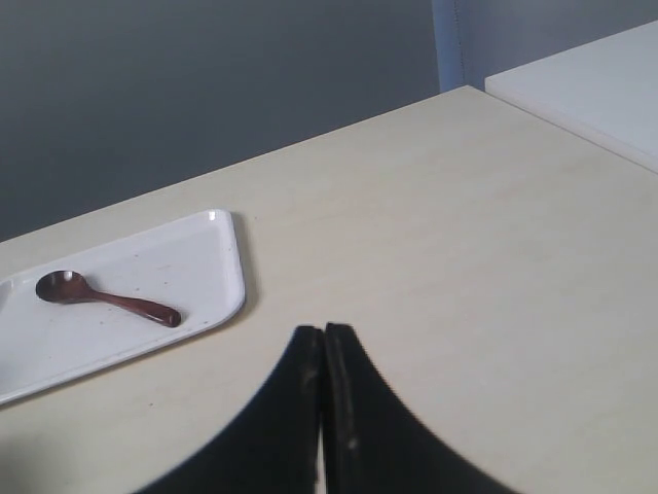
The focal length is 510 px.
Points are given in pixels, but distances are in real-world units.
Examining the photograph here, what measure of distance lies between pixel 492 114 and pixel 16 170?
28.59 inches

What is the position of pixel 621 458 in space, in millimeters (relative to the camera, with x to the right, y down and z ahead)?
(149, 118, 260)

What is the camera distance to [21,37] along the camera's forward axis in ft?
2.413

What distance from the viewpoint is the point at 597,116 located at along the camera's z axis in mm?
528

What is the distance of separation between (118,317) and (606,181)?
0.447m

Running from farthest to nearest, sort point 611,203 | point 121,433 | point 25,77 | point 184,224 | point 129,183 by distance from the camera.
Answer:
1. point 129,183
2. point 25,77
3. point 184,224
4. point 611,203
5. point 121,433

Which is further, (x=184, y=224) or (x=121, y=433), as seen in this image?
(x=184, y=224)

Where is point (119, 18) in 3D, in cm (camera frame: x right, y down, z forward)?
(-31.0, -31.2, 76.3)

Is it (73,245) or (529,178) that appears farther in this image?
(73,245)

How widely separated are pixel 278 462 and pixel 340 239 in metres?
0.410

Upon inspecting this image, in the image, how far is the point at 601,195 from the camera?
438mm

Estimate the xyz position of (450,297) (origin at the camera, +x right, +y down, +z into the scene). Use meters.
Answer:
(0.092, 0.053, 0.380)

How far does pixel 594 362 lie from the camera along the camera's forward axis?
1.009 ft

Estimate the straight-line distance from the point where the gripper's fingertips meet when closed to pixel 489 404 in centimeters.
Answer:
21.7

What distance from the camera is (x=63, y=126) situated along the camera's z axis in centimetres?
80.8

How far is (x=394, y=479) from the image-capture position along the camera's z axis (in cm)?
6.1

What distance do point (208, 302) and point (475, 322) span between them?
8.81 inches

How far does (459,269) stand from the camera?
404 mm

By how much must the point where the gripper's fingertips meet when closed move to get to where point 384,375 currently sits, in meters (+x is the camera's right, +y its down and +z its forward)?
(0.038, 0.066, 0.216)

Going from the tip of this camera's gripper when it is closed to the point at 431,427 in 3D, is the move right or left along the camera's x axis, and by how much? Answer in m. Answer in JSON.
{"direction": "right", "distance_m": 0.061}

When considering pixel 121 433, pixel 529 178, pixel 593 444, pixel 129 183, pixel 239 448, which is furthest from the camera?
pixel 129 183

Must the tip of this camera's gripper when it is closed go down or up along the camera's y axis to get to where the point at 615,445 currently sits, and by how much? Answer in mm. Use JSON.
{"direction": "down", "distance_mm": 81}

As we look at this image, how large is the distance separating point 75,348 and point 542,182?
0.438 m

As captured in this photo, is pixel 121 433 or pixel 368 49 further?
pixel 368 49

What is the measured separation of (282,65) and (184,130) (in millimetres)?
200

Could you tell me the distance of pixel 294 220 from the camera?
0.520 meters

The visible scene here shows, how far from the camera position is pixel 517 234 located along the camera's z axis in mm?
423
